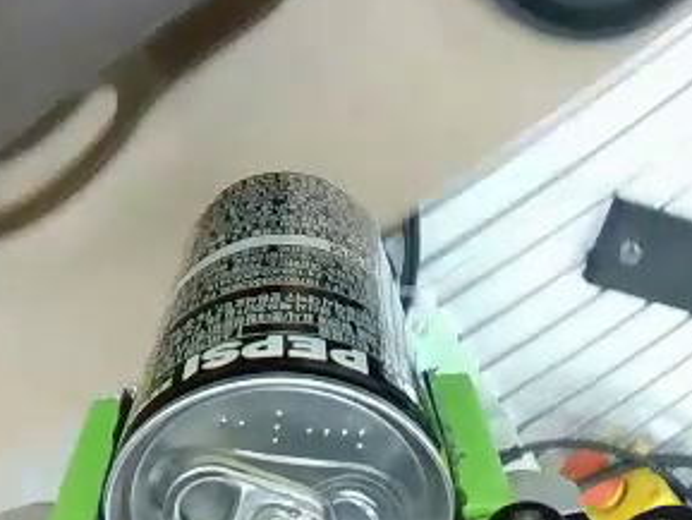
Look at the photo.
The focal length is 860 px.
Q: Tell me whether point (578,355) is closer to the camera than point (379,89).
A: No
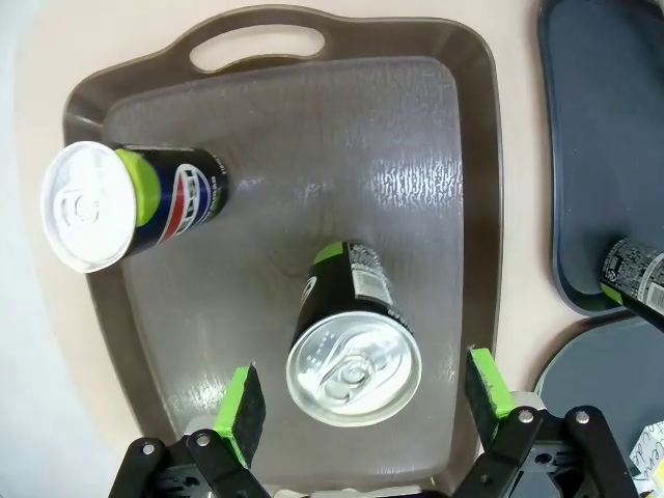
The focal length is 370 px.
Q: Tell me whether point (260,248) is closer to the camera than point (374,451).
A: Yes
